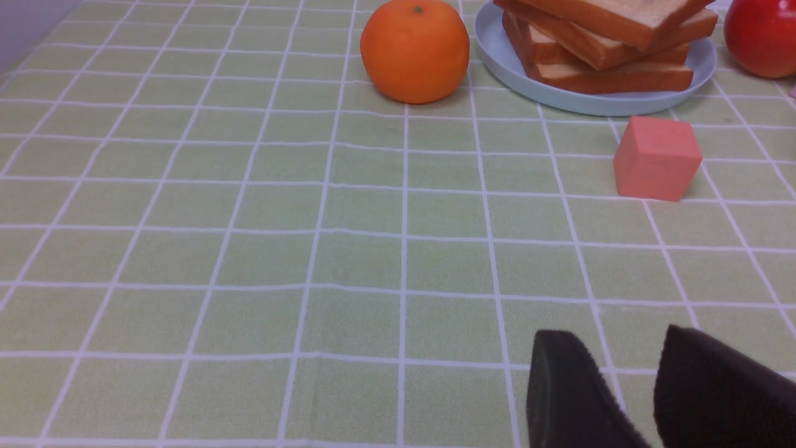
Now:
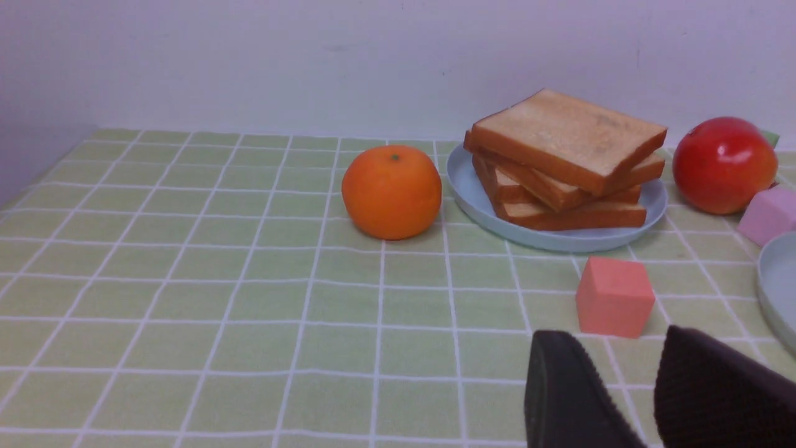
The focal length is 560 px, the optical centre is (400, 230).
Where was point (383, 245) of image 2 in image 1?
[406, 109]
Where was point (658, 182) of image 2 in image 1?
[707, 42]
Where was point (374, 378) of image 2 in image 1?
[402, 238]
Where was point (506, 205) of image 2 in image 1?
[540, 66]
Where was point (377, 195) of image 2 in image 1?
[401, 51]
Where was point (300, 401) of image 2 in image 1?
[327, 259]
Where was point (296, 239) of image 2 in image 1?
[315, 102]
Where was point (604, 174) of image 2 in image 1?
[652, 26]
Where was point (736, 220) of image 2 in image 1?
[790, 84]
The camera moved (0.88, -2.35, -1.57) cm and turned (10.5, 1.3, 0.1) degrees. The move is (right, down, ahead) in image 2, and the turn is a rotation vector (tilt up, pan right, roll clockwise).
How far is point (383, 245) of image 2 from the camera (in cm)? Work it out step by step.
Same point in image 1: (406, 109)
Lens distortion: small
Without the rotation = (406, 109) rotated by (-10.5, -1.3, -0.1) degrees = (393, 213)
Shift in y = 213 - 245 = -32 px
Pixels from centre = 213 - 230 = -17 px
Depth = (focal length · move down - pixels from centre · move ahead) / shift = (560 · (-2.35) - (-17) · (-1.57)) / (-32) = (-1316 - 26.69) / (-32) = -1342.69 / (-32) = 42.0 cm
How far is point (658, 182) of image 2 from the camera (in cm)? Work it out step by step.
Same point in image 1: (707, 42)
Lens distortion: small
Without the rotation = (707, 42) rotated by (-10.5, -1.3, -0.1) degrees = (678, 152)
Shift in y = 152 - 182 = -30 px
Pixels from centre = 152 - 230 = -78 px
Depth = (focal length · move down - pixels from centre · move ahead) / shift = (560 · (-2.35) - (-78) · (-1.57)) / (-30) = (-1316 - 122.46) / (-30) = -1438.46 / (-30) = 47.9 cm
